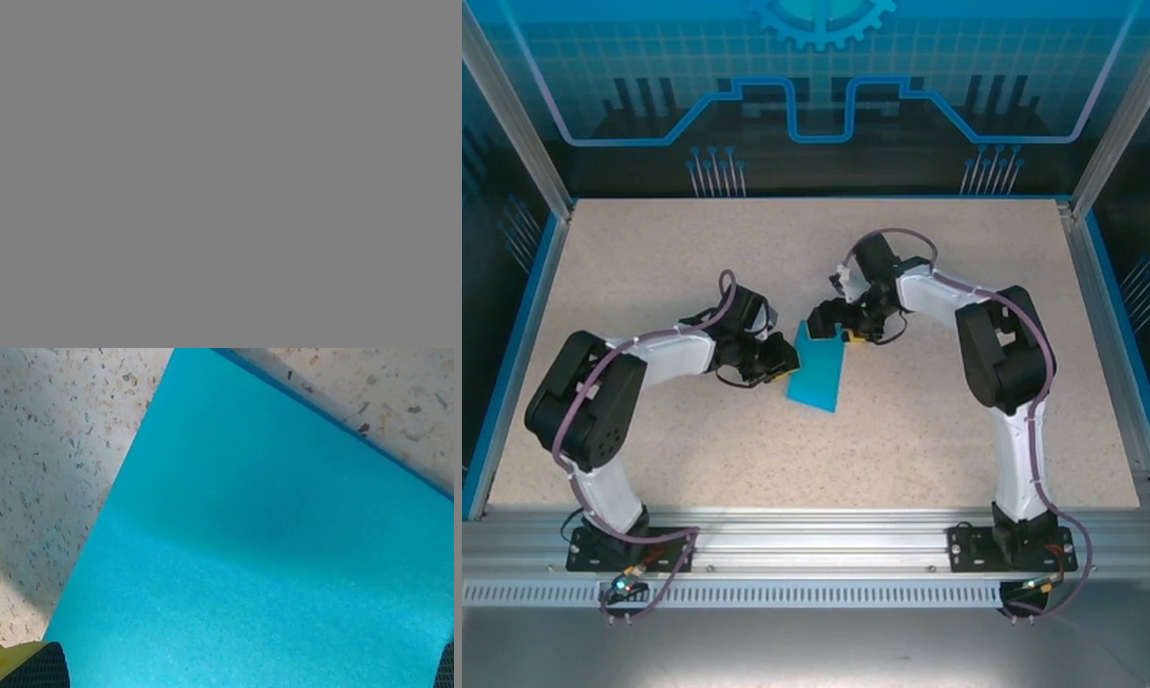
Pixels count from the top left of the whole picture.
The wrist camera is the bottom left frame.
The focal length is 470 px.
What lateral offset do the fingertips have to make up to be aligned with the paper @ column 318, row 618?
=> 14 millimeters to the right, approximately.
